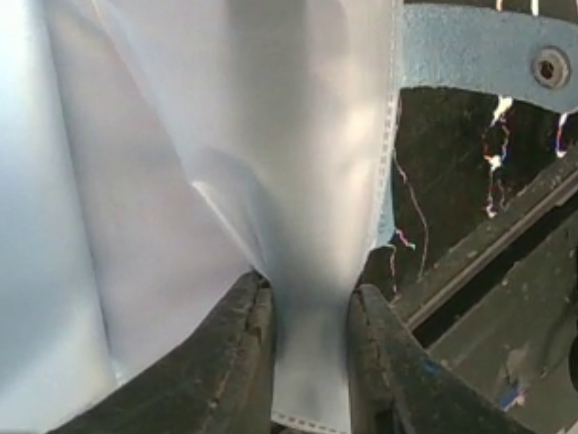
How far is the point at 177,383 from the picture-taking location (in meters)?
0.095

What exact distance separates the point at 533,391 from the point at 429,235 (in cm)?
13.2

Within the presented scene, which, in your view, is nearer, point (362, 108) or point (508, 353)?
point (362, 108)

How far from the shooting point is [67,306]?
0.507 feet

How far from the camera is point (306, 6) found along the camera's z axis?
0.120 meters

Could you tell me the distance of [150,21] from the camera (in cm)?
12.7

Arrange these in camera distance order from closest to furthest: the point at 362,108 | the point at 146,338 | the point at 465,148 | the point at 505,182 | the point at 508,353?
the point at 362,108 → the point at 146,338 → the point at 465,148 → the point at 505,182 → the point at 508,353

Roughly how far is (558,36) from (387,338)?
0.086 m

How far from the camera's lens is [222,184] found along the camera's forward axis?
0.443ft

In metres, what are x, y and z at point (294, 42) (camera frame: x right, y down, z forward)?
(0.001, -0.026, 0.123)

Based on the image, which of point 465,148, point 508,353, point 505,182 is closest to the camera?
point 465,148

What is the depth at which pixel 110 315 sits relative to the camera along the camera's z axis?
16.0 cm

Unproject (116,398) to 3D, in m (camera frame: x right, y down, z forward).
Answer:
(-0.019, 0.020, 0.092)

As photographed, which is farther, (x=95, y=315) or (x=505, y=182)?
(x=505, y=182)

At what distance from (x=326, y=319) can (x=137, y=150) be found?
4.2cm

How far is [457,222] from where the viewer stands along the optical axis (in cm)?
25.7

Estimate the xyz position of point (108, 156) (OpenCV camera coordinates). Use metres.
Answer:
(-0.031, -0.010, 0.141)

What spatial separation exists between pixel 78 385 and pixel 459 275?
149 millimetres

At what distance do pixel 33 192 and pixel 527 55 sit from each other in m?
0.100

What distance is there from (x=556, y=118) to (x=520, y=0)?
0.055 metres

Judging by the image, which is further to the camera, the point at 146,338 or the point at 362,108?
the point at 146,338

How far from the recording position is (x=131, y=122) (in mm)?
136

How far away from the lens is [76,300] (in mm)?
155
